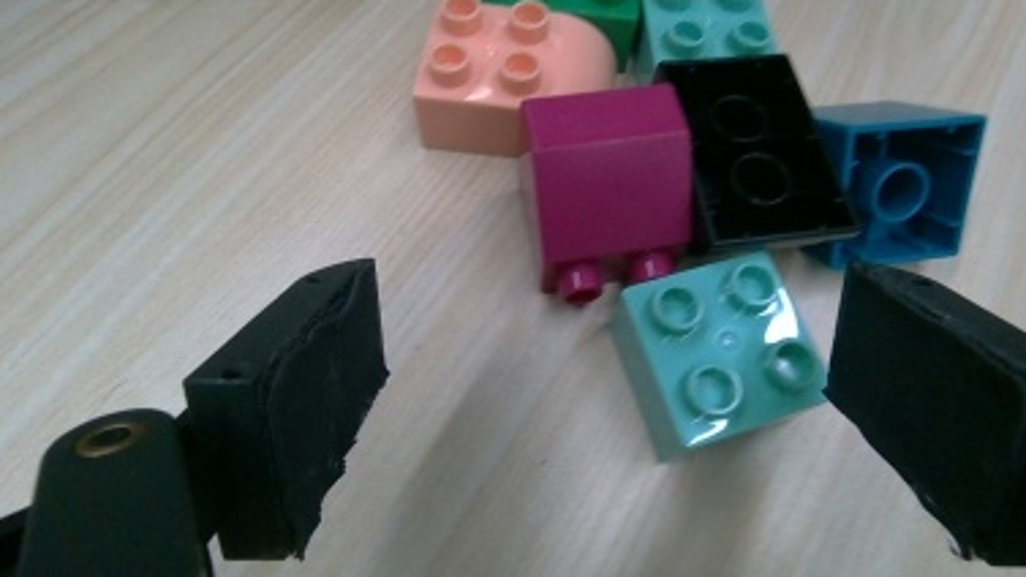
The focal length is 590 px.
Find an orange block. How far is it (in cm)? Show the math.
Position in the image: (521, 53)
Opposite edges: (506, 153), (524, 2)
Apparent size = √((524 − 506)² + (153 − 2)²) = 152 px
Real size ≈ 3.6 cm
Depth = focal length × real size / apparent size = 590 × 3.6 / 152 = 14.0 cm
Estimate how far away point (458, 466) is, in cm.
11.7
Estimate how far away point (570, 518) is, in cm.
11.3
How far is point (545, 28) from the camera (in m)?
0.139
